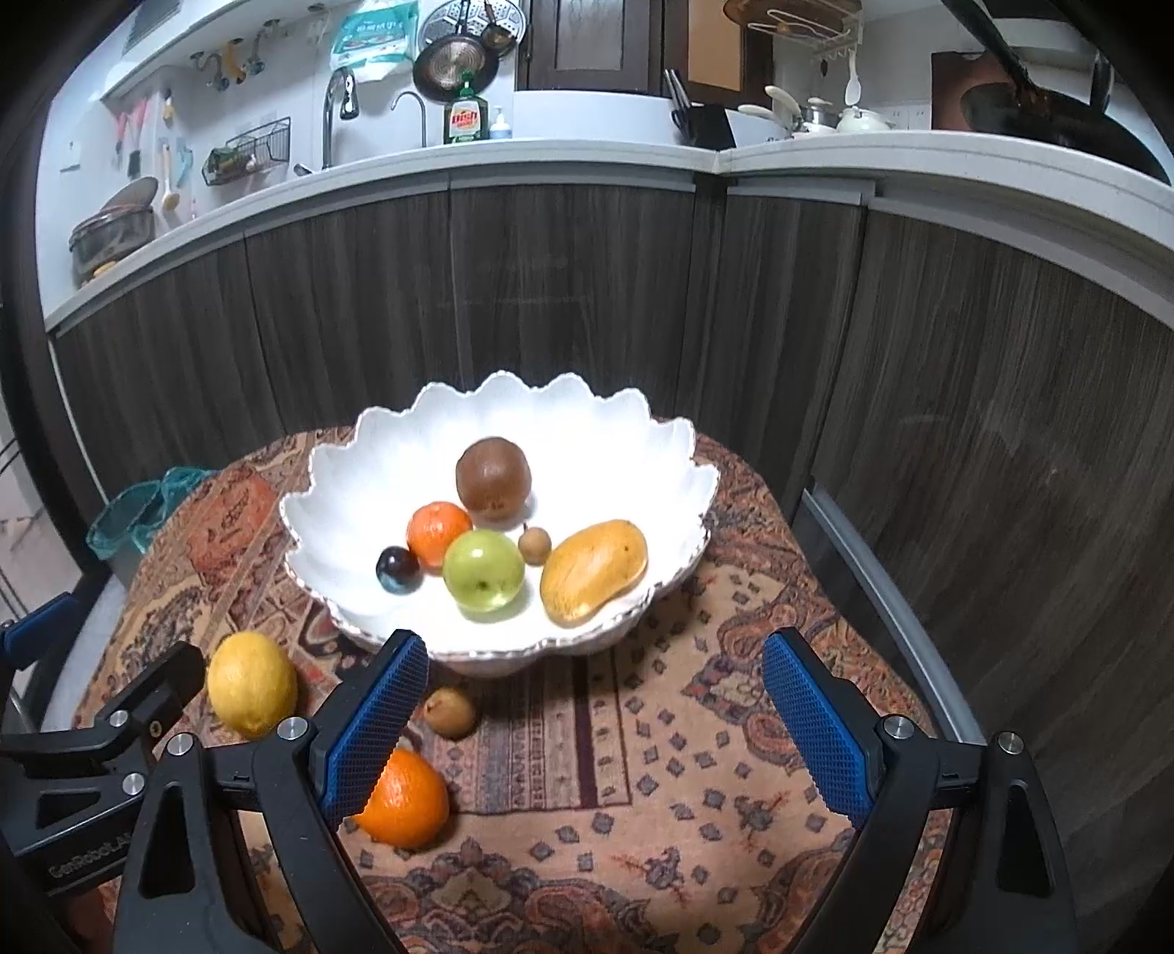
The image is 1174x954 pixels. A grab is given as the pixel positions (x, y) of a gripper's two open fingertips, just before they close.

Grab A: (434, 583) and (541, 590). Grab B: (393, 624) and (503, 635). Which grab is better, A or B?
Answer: A

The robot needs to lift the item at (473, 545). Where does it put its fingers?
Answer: [[437, 586], [537, 581]]

